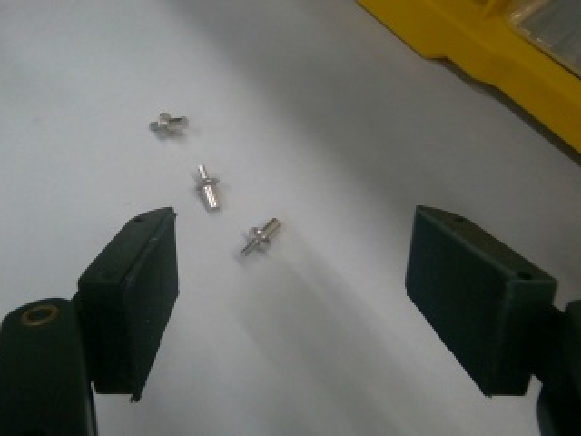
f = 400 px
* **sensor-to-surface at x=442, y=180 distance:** 0.16 meters
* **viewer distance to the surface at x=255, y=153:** 0.16 meters
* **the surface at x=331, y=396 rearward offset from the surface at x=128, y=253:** 0.05 meters
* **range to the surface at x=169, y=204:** 0.14 meters
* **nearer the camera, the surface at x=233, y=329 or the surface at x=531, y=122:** the surface at x=233, y=329
